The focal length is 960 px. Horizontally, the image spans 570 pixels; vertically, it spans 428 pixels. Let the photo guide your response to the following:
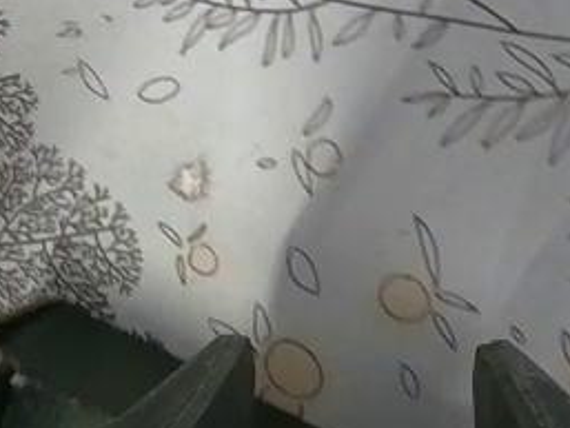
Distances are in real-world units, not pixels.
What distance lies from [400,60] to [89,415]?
0.074m

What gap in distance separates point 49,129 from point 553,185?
86 millimetres

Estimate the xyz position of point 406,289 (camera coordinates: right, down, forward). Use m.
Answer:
(0.020, 0.012, 0.156)

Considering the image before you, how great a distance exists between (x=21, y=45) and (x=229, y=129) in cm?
4.0

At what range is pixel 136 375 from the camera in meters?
0.164

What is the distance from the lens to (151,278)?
17.1 cm

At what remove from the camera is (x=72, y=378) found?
16.0 centimetres

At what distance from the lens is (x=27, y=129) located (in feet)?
0.565

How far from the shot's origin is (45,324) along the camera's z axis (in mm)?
171

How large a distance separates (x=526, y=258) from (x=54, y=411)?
0.263ft

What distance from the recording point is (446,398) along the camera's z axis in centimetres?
15.8

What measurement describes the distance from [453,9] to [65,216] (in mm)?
77

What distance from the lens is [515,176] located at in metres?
0.146

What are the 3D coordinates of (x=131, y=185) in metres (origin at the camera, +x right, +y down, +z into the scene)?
(-0.026, -0.005, 0.168)

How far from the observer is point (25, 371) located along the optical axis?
0.523 feet

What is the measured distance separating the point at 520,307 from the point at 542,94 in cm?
3.4

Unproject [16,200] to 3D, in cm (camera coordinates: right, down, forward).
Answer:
(-4.7, -0.2, 17.6)

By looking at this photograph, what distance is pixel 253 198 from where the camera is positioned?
0.529ft
